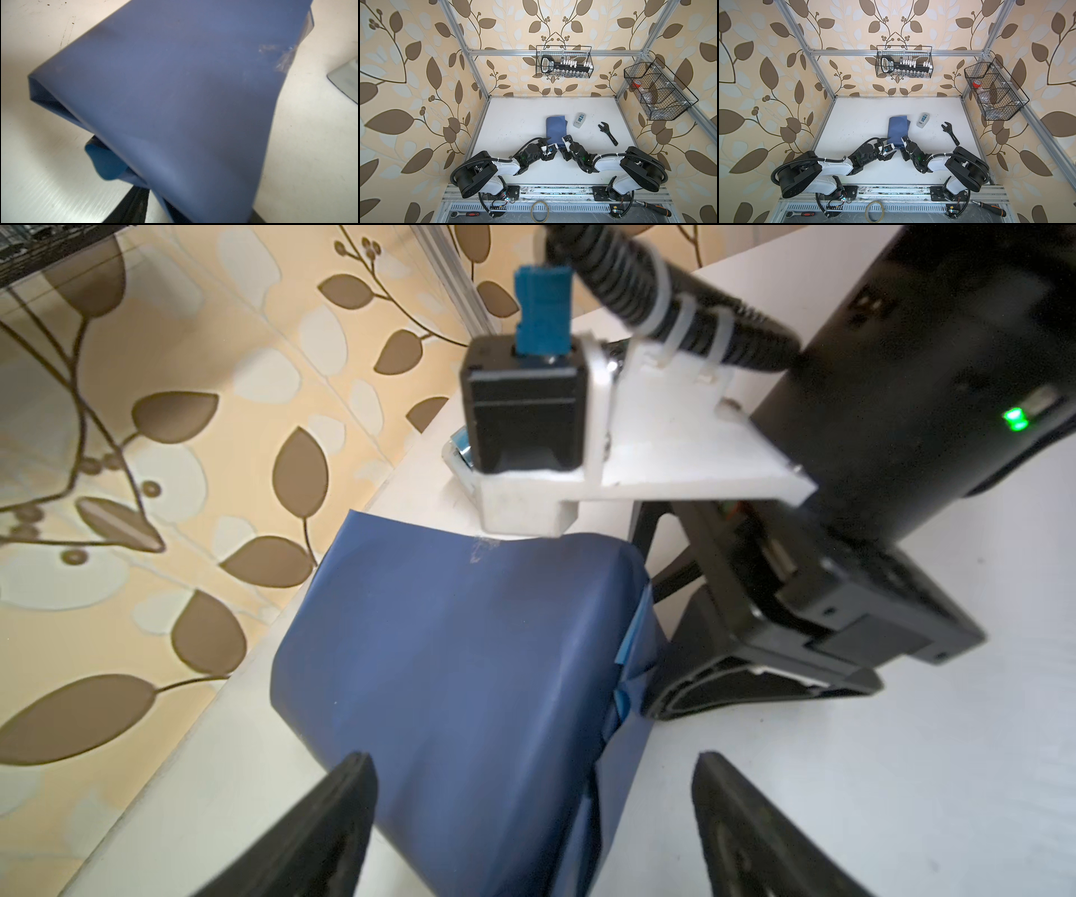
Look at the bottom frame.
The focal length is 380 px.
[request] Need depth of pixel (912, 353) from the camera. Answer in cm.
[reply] ~9.1 centimeters
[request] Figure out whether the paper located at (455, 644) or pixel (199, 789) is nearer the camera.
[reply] The paper located at (455, 644)
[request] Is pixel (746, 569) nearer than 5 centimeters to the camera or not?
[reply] No
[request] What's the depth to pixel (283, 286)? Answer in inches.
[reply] ~19.9 inches
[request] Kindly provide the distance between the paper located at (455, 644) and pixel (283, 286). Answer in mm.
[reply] ~589 millimeters
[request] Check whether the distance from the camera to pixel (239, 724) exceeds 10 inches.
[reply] Yes
